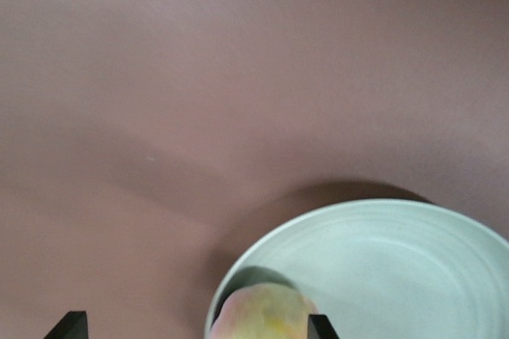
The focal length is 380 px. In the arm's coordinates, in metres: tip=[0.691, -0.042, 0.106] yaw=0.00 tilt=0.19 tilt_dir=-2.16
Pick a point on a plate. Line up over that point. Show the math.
Plate: at (423, 291)
Going straight down, the gripper lands at: (224, 228)
Offset right in the picture ≈ 0.140 m
Offset up in the picture ≈ -0.042 m
Picture right, in the arm's axes = (cos(yaw), sin(yaw)) = (cos(0.00), sin(0.00)) = (1.000, 0.000)
Picture up, in the arm's axes = (-sin(yaw), cos(yaw)) = (0.000, 1.000)
Move = offset right · picture right + offset up · picture up = 0.140 · (1.000, 0.000) + (-0.042) · (0.000, 1.000) = (0.140, -0.042) m
Target = tip + move = (0.691, -0.042) + (0.140, -0.042) = (0.831, -0.084) m
Distance to move = √(0.140² + (-0.042)²) = 0.146 m
Lined up already (within 0.02 m)? 0.146 ≥ 0.02, so no
